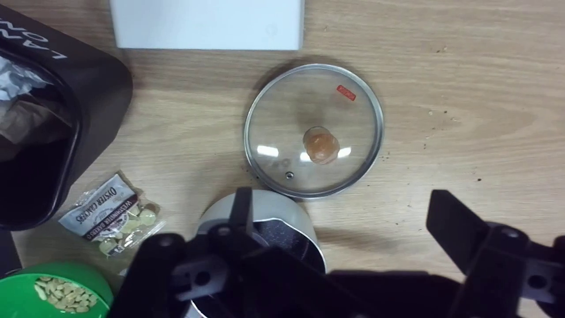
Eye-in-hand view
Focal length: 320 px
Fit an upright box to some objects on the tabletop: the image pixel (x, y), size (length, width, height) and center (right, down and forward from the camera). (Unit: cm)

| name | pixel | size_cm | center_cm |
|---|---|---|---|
| glass pot lid | [313, 131] | [16.7, 16.5, 7.0] | [4.4, -1.7, 37.0] |

